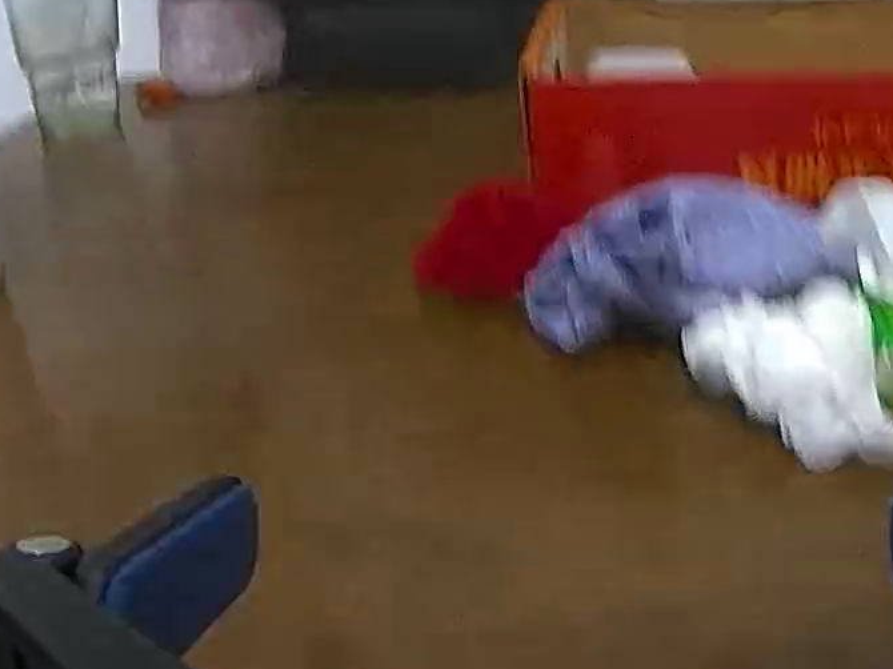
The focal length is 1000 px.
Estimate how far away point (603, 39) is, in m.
0.605
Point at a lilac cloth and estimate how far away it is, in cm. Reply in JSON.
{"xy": [665, 251], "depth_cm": 29.2}
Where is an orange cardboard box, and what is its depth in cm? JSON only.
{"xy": [815, 93], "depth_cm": 38.7}
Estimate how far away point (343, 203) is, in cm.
46.9
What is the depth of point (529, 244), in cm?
35.2
